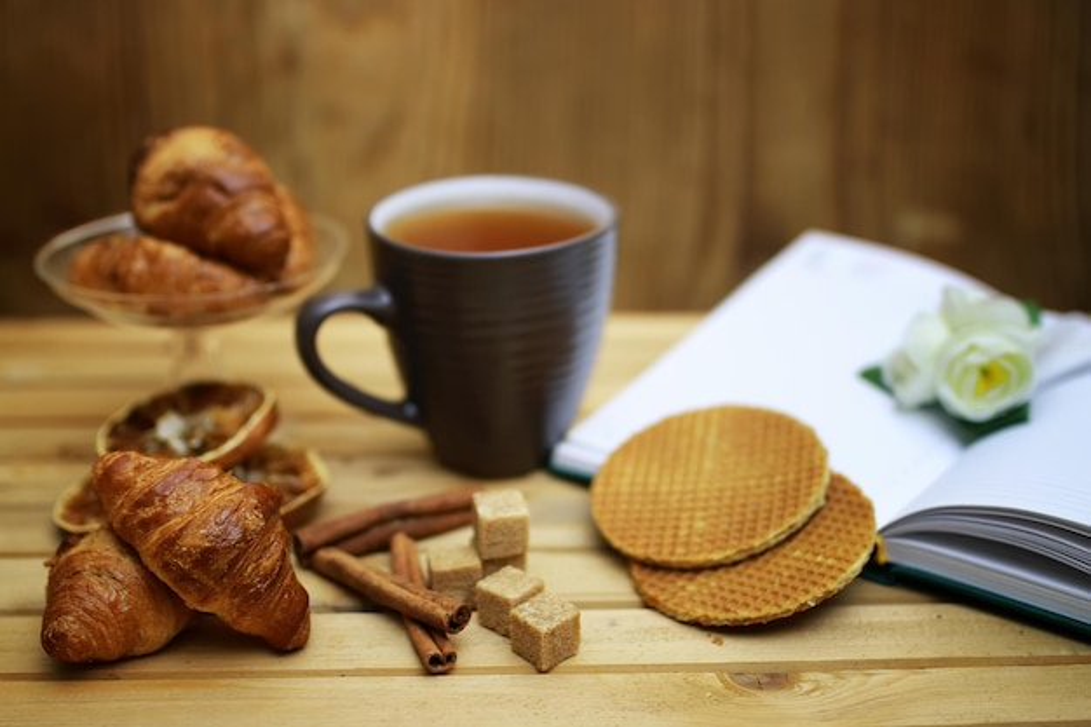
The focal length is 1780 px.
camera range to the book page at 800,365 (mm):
667
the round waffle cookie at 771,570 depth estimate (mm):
558
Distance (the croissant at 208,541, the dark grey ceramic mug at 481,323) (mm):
131
